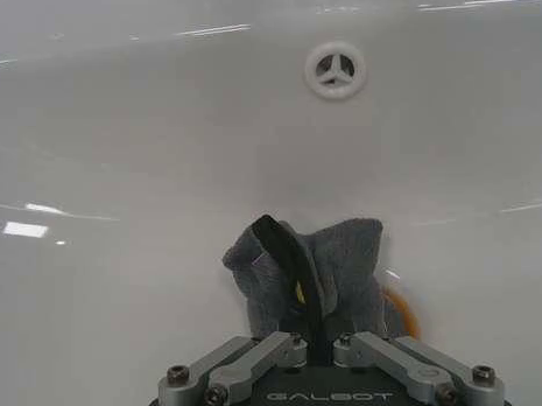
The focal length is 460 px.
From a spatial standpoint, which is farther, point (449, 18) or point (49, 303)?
point (49, 303)

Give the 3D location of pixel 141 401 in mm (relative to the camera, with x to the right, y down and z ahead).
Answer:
(-68, 105, 238)

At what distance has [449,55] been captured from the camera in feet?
0.697

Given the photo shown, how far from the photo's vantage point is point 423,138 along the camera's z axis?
238 millimetres

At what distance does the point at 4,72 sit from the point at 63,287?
0.122m

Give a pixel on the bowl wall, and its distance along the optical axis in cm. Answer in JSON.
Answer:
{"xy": [98, 126], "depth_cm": 25.1}

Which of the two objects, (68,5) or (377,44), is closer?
(377,44)

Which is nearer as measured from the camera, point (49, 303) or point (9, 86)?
point (9, 86)

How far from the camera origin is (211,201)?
0.268m

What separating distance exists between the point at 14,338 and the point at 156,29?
191mm

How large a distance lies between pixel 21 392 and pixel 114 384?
0.053 meters

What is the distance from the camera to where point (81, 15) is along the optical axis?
247mm

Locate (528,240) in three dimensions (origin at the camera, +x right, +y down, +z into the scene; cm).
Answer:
(14.3, 2.1, 24.3)

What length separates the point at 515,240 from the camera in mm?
245

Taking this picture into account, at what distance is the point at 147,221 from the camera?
273 millimetres

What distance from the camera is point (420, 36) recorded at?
0.687ft

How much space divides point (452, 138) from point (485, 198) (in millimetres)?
41

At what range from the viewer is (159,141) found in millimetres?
254

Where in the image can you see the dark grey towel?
(345, 266)
